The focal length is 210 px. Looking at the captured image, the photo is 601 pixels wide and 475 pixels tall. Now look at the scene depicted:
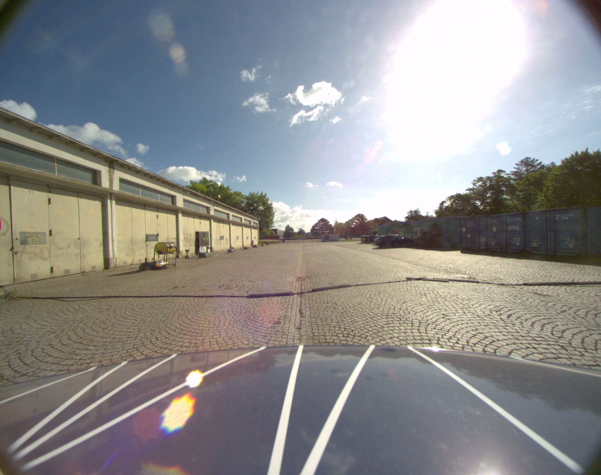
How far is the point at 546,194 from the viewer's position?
3145 cm

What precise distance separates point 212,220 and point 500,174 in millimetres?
52055

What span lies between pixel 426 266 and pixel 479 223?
8.94 meters

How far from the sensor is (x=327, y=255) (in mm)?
17674

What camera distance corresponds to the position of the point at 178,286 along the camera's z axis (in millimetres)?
7413

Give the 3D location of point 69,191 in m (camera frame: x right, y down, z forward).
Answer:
(-9.79, -2.02, 8.88)

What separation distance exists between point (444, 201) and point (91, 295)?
5750cm

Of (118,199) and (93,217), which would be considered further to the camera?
(118,199)

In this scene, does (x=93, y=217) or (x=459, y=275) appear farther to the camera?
(x=93, y=217)

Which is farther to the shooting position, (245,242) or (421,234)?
(245,242)

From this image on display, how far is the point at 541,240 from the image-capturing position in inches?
469

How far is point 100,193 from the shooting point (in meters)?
10.1

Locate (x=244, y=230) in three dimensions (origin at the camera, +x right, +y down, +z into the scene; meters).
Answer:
(-9.42, -1.56, 34.66)

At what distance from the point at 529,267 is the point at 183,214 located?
2138cm

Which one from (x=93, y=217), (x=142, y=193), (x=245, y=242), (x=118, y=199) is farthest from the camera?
(x=245, y=242)

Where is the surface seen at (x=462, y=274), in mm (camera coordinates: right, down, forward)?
(6542, 1423, 8558)

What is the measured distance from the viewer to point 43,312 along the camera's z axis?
4.82 meters

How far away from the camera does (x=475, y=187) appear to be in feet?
141

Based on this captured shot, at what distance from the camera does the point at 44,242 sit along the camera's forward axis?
7.99m

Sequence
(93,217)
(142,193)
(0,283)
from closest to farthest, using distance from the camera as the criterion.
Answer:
1. (0,283)
2. (93,217)
3. (142,193)

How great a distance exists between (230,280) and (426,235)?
2038 cm

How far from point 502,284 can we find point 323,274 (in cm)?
619

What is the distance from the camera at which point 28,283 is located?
748 cm
